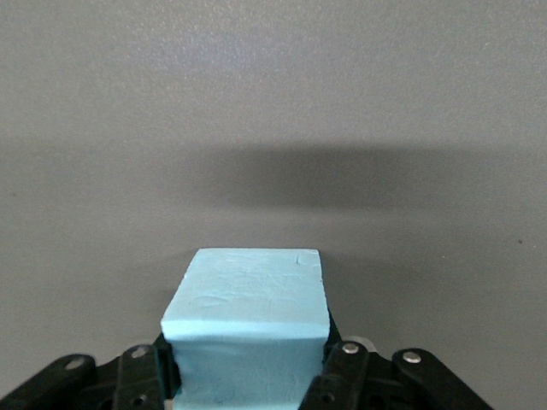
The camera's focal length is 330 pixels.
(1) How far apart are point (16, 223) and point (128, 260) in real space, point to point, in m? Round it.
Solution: 0.06m
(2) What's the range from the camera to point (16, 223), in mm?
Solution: 168mm
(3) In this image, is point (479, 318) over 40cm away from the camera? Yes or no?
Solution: No
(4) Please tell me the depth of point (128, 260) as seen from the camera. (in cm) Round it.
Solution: 17cm
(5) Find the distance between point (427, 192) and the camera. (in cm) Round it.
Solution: 16cm
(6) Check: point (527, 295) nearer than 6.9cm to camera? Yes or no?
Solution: No
